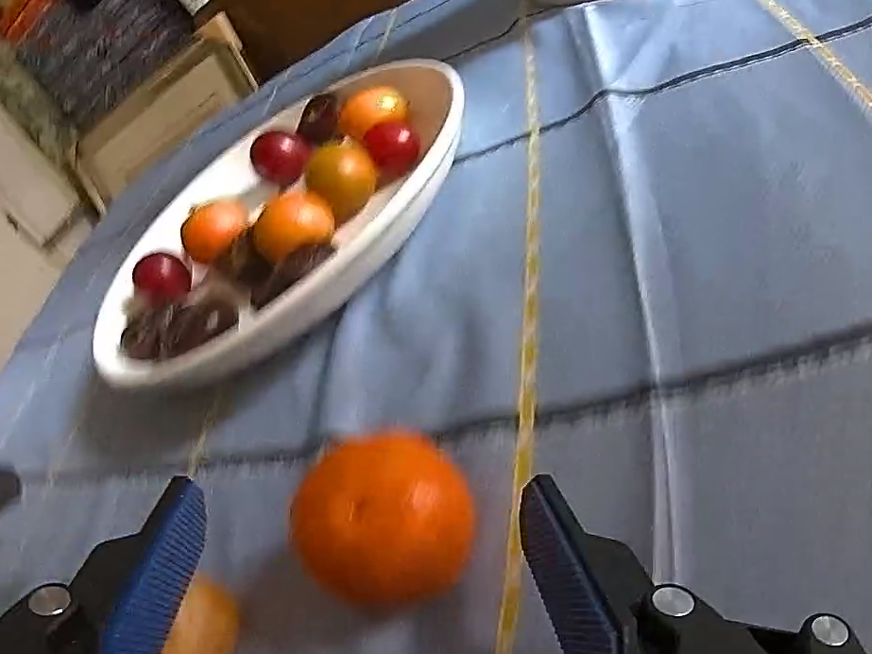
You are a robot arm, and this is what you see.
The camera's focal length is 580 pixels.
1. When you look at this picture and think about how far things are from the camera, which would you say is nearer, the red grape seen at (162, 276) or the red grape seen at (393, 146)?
red grape seen at (393, 146)
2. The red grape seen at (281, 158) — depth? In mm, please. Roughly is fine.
363
